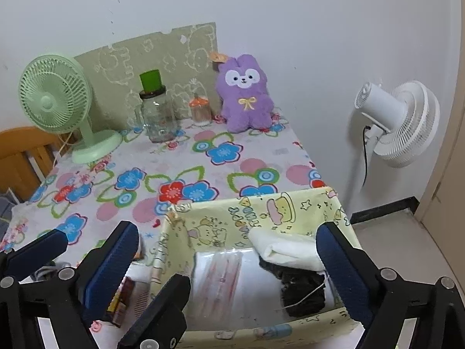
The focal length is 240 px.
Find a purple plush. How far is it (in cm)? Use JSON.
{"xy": [242, 81], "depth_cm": 58.5}
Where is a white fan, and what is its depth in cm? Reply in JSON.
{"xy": [405, 116], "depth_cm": 54.1}
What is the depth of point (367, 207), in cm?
107.3
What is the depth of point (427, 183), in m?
0.971
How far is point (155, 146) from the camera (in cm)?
59.9
